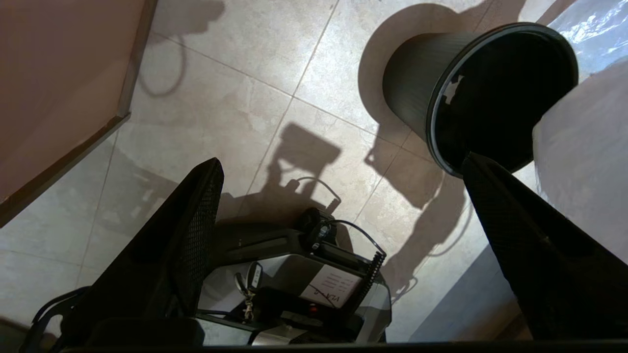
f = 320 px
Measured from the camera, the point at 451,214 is 918mm away.
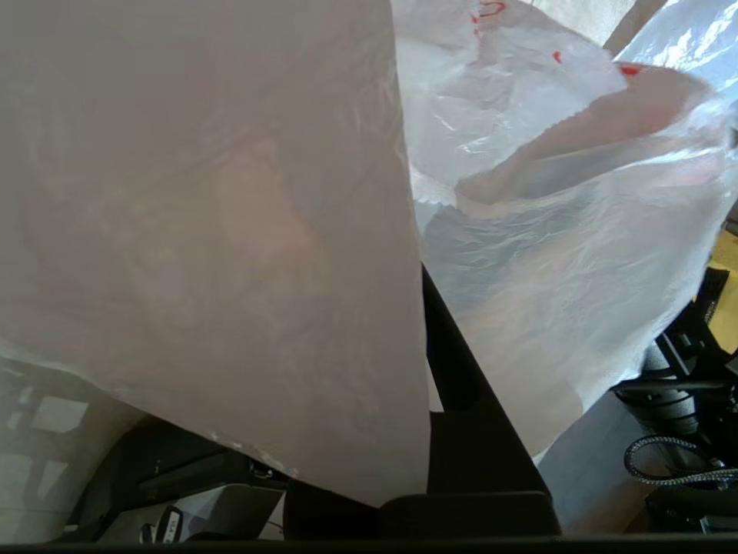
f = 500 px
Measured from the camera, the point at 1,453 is 747mm away.
